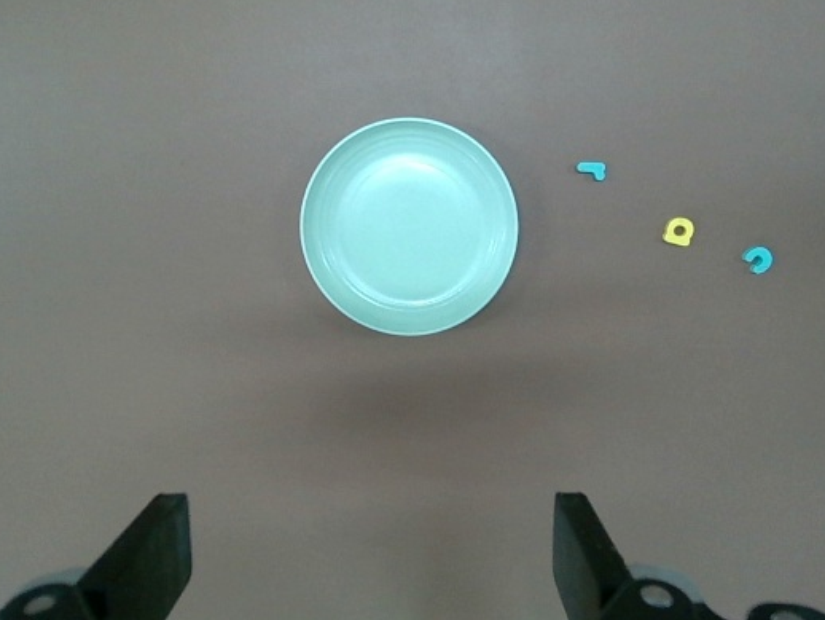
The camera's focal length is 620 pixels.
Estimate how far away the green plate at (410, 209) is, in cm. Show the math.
Actual span: about 19.6 cm
Edges: (409, 118), (409, 333)
Span in pixels = 333 - 118 = 215 px
Depth = focal length * actual span / span in pixels = 620 * 19.6 / 215 = 56.5 cm
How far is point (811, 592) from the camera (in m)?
0.632
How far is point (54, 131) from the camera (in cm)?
57.8
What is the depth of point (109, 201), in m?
0.588
